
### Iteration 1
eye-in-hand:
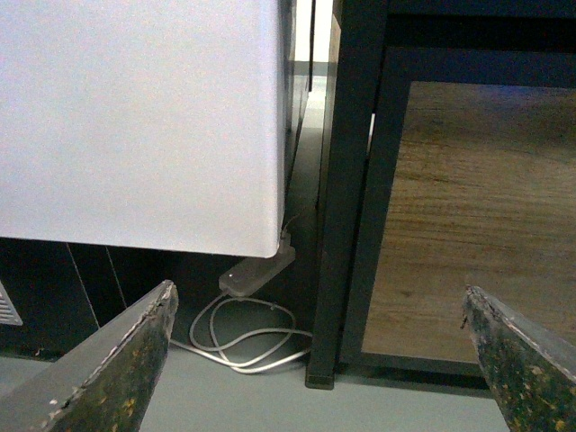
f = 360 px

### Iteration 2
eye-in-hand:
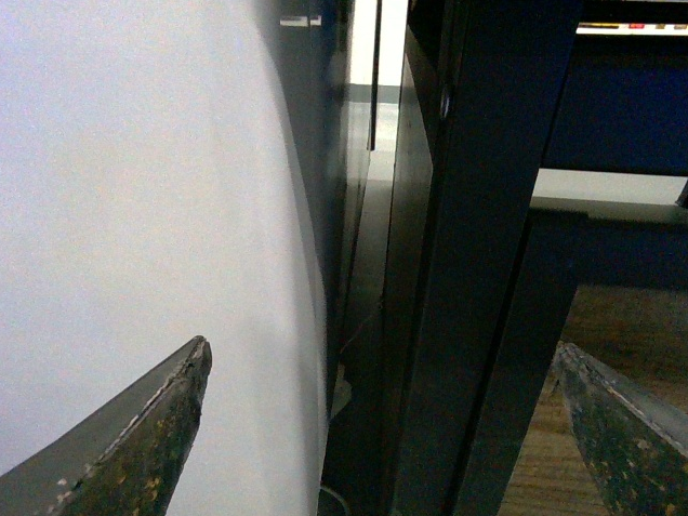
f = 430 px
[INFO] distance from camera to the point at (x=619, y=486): 8.0 cm
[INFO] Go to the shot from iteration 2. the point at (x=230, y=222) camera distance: 17.8 cm
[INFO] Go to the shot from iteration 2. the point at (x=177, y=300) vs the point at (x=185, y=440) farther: The point at (x=177, y=300)
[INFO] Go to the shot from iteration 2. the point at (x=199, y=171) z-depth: 16.3 cm
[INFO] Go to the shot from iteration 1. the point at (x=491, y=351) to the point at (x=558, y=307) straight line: 51.9 cm
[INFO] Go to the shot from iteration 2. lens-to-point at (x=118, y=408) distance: 7.3 cm
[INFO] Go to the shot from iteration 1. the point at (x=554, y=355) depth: 7.1 cm
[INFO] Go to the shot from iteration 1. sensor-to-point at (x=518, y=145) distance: 37.7 cm
